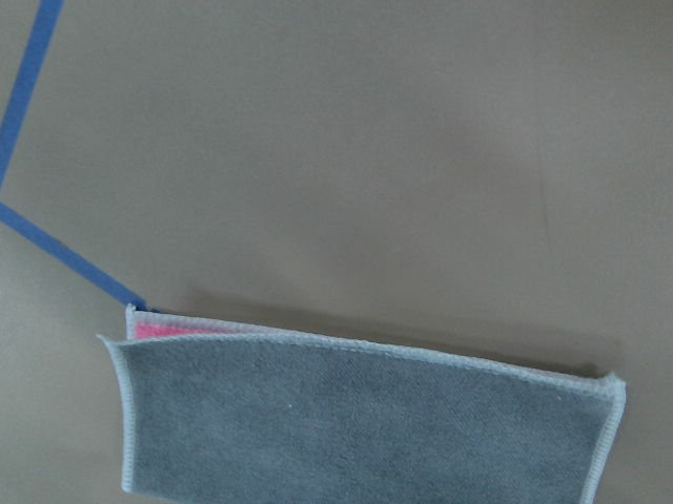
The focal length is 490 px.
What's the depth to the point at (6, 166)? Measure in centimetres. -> 25 centimetres
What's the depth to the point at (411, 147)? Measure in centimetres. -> 21 centimetres
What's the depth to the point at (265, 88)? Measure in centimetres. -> 22 centimetres
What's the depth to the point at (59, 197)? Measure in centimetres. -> 25 centimetres
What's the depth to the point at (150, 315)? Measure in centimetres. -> 26 centimetres
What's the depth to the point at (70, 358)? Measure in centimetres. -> 28 centimetres
